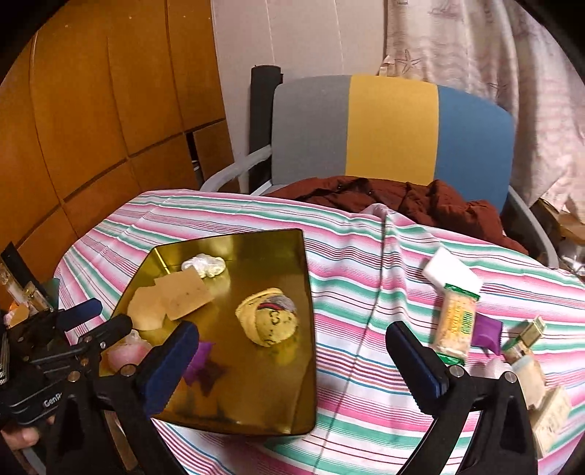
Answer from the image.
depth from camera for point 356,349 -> 234mm
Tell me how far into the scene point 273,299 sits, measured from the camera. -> 243mm
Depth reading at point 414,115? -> 658mm
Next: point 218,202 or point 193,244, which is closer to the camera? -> Point 193,244
